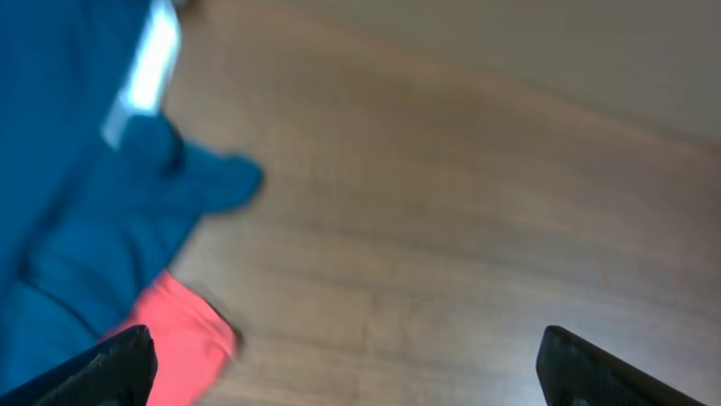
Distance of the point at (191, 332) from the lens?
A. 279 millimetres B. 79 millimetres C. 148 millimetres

A

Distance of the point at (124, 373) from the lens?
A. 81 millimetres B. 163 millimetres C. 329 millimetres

A

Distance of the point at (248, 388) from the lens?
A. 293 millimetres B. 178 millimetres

A

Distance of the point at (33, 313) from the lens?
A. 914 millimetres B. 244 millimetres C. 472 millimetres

B

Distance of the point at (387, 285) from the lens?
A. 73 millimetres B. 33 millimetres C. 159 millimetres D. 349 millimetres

D

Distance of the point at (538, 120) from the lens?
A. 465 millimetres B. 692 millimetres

A

